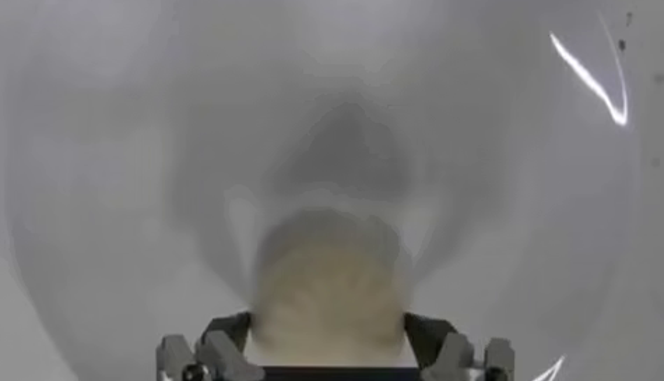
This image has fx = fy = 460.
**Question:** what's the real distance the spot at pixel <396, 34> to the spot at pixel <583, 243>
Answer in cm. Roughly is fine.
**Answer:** It comes to 16 cm.

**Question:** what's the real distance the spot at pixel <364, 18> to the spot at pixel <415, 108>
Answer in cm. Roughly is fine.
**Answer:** It comes to 5 cm.

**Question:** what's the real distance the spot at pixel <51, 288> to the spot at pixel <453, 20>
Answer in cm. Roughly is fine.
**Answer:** It comes to 25 cm.

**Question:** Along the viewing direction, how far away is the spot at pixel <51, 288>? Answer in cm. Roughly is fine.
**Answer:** Approximately 21 cm.

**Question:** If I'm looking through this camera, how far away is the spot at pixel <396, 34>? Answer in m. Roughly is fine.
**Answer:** Close to 0.25 m.

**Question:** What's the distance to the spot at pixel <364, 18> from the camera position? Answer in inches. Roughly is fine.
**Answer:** 10 in or so.

